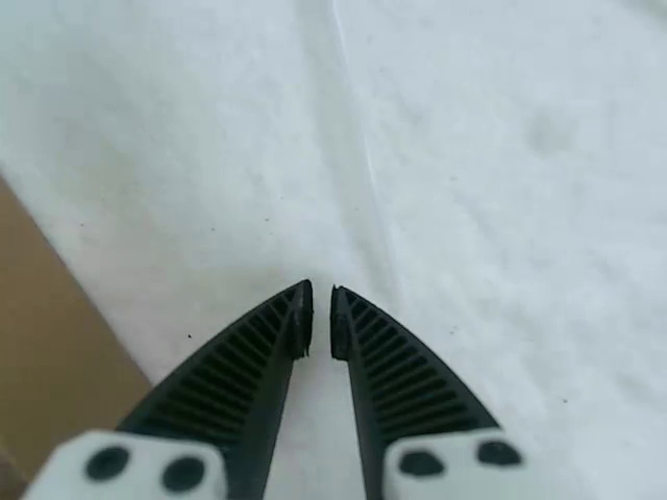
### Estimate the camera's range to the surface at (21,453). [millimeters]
~104 millimeters

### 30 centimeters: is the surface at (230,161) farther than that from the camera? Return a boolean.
false

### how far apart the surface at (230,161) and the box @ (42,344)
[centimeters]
~7.0 centimeters

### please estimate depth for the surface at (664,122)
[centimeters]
~11.7 centimeters

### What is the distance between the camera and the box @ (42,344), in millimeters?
~125 millimeters

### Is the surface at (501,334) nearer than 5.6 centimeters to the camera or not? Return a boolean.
false

